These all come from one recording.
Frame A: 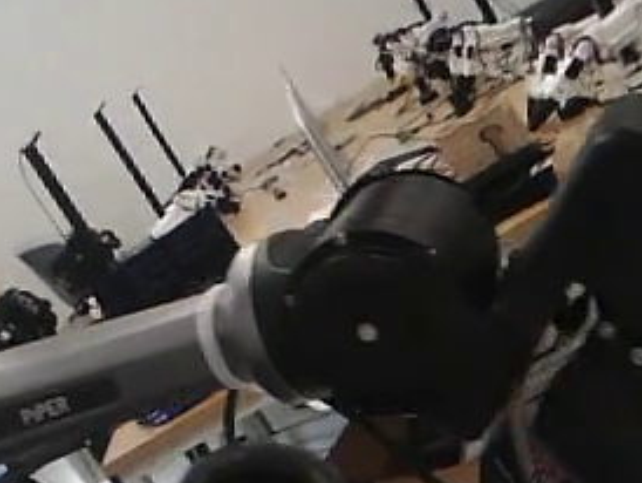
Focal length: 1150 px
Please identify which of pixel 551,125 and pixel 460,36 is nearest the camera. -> pixel 551,125
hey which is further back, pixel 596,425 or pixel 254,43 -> pixel 254,43
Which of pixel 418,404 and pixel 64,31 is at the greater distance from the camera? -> pixel 64,31
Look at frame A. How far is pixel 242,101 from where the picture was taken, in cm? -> 537
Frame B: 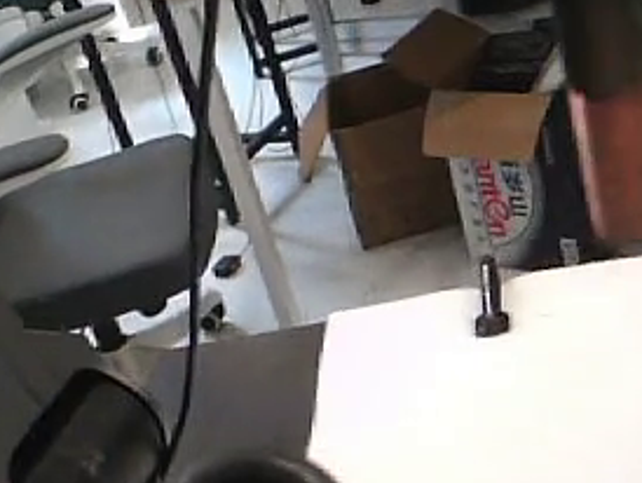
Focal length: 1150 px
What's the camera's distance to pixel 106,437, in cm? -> 45
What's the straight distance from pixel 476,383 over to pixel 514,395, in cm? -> 3
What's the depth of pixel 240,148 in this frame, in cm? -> 204
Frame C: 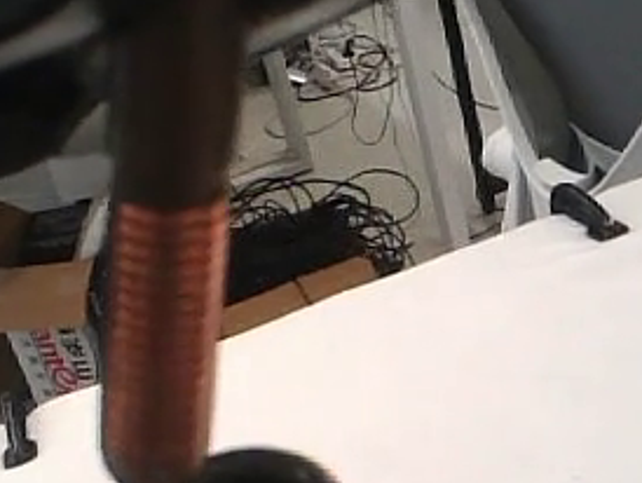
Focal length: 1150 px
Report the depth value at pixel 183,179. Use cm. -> 8
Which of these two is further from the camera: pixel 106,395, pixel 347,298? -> pixel 347,298
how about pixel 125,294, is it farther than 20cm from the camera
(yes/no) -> no
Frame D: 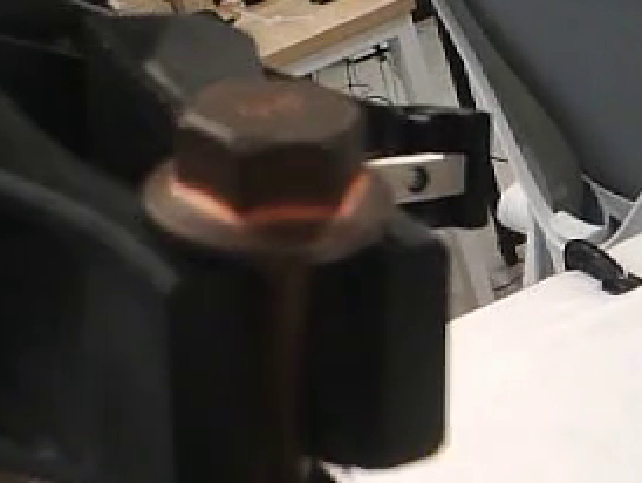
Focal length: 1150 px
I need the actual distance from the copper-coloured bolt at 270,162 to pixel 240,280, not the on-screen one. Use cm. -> 1
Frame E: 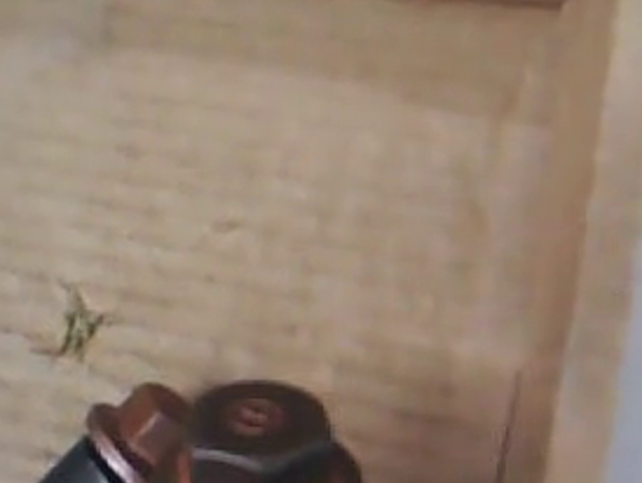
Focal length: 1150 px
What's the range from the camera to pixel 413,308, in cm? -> 15
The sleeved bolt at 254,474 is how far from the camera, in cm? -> 10
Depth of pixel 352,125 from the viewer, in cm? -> 16
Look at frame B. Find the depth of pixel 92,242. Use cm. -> 175
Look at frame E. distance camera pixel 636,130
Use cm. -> 12
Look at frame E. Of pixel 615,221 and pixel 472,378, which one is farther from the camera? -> pixel 472,378
